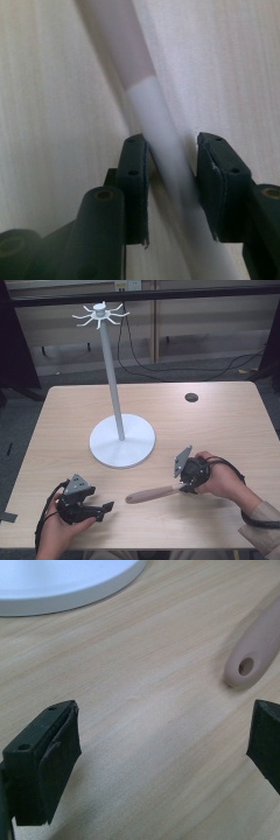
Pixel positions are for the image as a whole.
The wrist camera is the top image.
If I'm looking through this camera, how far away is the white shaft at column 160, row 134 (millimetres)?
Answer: approx. 93 mm
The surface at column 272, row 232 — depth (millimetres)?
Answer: approx. 55 mm
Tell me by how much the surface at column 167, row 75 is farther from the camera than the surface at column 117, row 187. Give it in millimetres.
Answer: approx. 45 mm
